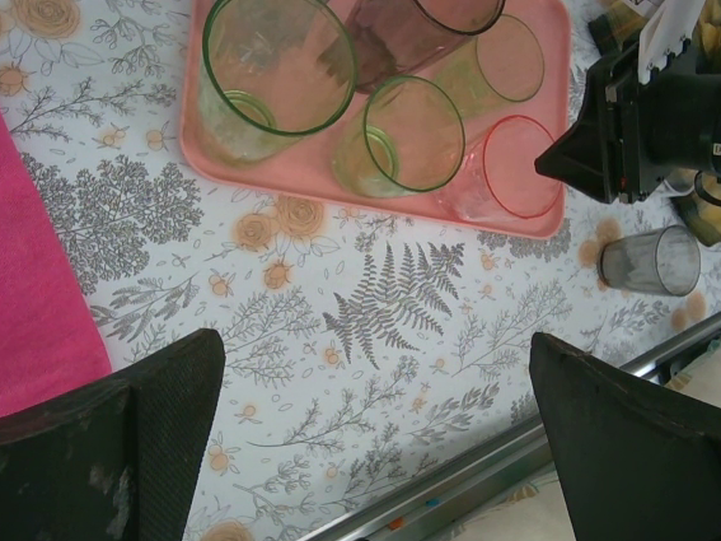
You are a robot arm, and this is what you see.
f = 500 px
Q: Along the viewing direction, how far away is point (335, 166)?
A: 16.1 inches.
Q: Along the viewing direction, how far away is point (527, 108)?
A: 20.4 inches.
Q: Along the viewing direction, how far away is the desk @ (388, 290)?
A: 17.4 inches.
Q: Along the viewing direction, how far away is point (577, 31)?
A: 22.0 inches.
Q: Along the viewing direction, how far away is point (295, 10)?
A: 11.0 inches.
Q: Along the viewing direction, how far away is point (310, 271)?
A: 16.3 inches.
